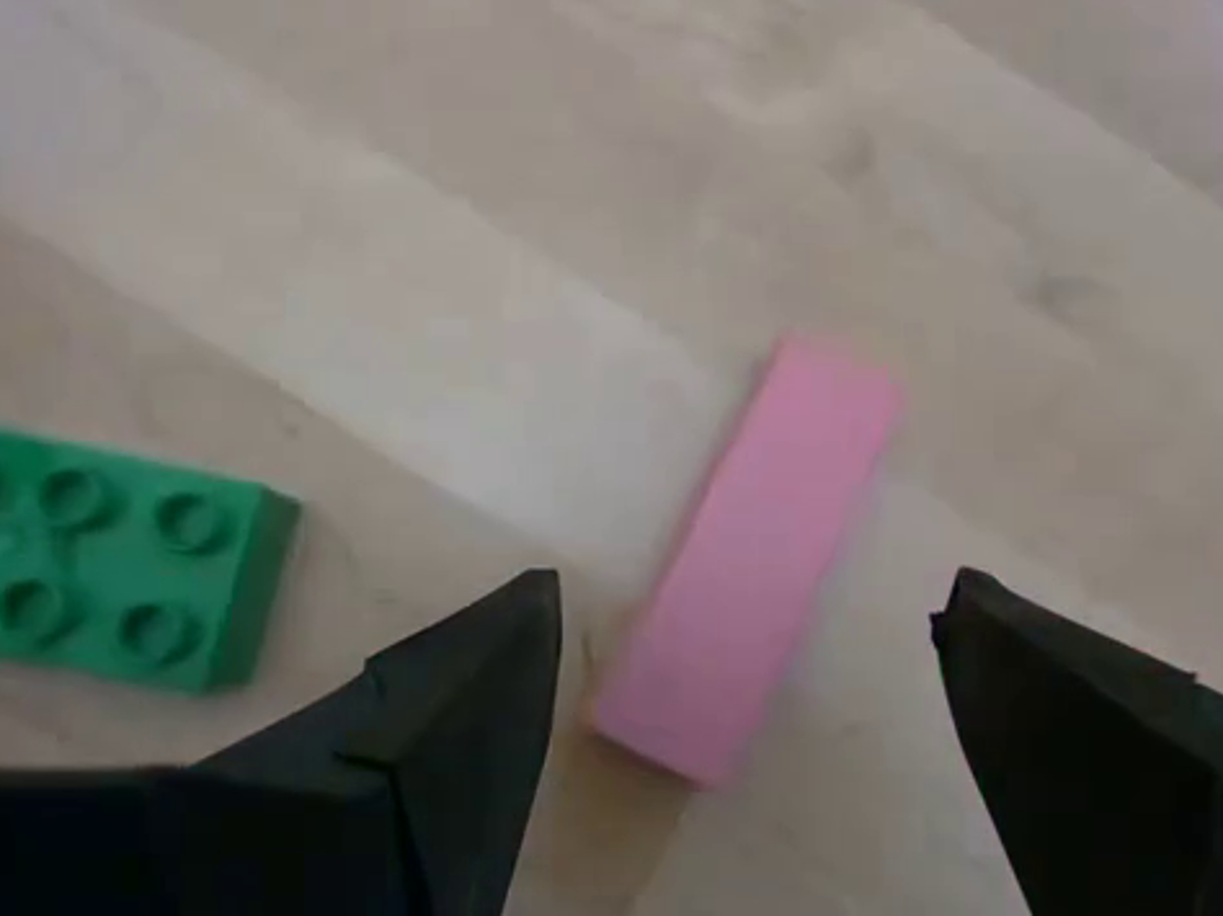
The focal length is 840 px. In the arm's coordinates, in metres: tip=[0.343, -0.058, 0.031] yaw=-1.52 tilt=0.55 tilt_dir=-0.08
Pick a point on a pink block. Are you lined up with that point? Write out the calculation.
Pink block: at (752, 561)
Where the gripper would land: (724, 602)
Offset right in the picture ≈ 0.005 m
Offset up in the picture ≈ 0.007 m
Picture right, in the arm's axes = (cos(yaw), sin(yaw)) = (cos(-1.52), sin(-1.52)) = (0.051, -0.999)
Picture up, in the arm's axes = (-sin(yaw), cos(yaw)) = (0.999, 0.051)
Move = offset right × picture right + offset up × picture up = 0.005 × (0.051, -0.999) + 0.007 × (0.999, 0.051) = (0.007, -0.005) m
New position = tip + move = (0.343, -0.058) + (0.007, -0.005) = (0.350, -0.063) m
Distance to move = √(0.007² + (-0.005)²) = 0.009 m
Lined up (within 0.02 m)? 0.009 < 0.02, so yes
